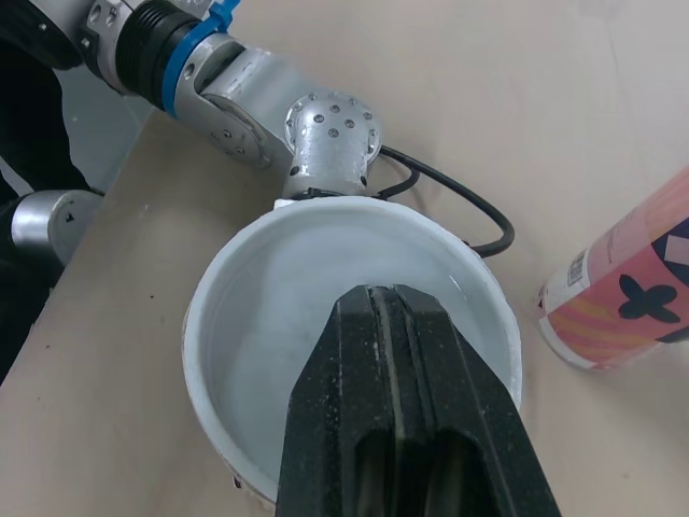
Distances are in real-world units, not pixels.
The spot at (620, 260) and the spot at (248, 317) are 178 mm apart.
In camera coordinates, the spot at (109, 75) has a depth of 241 mm.
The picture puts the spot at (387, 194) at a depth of 282 mm.
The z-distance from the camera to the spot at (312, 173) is 201 mm.
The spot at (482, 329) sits 95 mm from the camera.
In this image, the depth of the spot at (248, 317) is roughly 99 mm.
